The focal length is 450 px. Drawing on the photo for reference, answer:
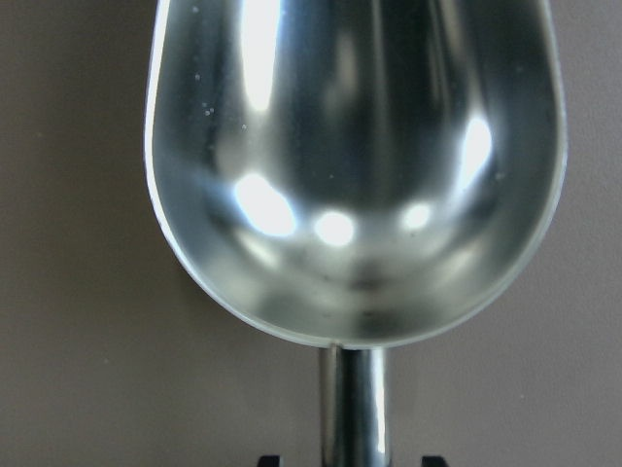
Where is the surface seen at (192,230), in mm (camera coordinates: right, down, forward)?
(-29, 0, 109)

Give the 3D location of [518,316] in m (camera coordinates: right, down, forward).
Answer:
(0.073, 0.030, 0.160)

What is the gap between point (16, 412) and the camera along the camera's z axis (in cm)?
17.2

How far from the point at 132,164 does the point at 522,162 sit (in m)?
0.119

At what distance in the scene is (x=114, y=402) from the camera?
17.0cm

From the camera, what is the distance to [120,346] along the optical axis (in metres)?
0.165

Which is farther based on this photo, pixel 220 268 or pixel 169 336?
pixel 169 336

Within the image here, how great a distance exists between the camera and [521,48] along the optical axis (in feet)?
0.367

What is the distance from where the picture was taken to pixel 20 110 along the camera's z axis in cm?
14.7

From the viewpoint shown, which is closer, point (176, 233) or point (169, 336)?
point (176, 233)

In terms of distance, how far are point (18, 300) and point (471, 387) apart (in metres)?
0.168

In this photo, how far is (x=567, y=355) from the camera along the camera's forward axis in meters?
0.163

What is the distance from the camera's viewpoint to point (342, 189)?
0.124 m

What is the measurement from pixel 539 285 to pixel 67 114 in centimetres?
17.0

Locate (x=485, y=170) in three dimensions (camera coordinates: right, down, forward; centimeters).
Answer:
(4.5, -1.6, 11.7)

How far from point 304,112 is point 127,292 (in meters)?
0.092

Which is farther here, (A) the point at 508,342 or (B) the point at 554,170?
(A) the point at 508,342

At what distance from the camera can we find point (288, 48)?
119 millimetres

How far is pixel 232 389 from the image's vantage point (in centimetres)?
16.8

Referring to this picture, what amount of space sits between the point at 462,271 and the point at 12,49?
15.3cm

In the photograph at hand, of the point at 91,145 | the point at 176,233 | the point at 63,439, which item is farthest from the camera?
the point at 63,439

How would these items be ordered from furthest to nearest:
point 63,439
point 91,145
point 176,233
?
1. point 63,439
2. point 91,145
3. point 176,233

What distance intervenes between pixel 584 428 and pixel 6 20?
247 mm
